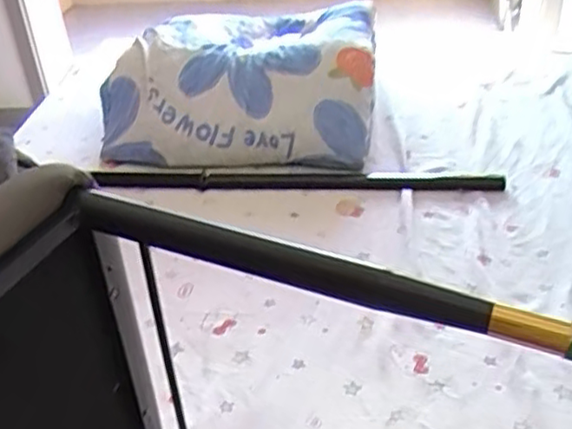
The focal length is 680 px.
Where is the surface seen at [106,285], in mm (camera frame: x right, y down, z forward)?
(-151, 60, 576)

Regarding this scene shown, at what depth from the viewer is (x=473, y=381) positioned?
0.862 m

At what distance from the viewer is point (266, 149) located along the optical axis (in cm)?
126.6

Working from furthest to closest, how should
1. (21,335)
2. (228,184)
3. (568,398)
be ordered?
(228,184)
(568,398)
(21,335)

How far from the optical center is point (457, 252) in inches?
43.02

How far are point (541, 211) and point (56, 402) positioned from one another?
0.852m

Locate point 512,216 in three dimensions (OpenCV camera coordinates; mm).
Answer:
(391, 3, 1181)

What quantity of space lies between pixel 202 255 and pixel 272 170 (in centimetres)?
80.1

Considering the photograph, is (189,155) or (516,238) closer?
(516,238)

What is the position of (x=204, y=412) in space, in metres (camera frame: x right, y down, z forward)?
(-0.099, 0.239, 0.830)

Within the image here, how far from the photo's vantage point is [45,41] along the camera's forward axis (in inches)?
91.58

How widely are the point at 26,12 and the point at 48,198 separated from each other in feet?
6.675

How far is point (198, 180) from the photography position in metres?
1.251

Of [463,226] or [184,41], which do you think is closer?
[463,226]

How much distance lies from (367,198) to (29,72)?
5.266 feet

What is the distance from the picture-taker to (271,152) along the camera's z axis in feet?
4.165

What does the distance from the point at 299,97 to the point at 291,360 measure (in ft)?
1.731

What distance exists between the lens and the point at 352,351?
0.905 m

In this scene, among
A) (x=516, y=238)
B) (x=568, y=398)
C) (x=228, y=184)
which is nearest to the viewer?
(x=568, y=398)

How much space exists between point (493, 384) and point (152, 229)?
1.783 feet

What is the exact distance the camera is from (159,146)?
128.8 centimetres

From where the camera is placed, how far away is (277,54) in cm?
132.4

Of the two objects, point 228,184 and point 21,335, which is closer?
point 21,335
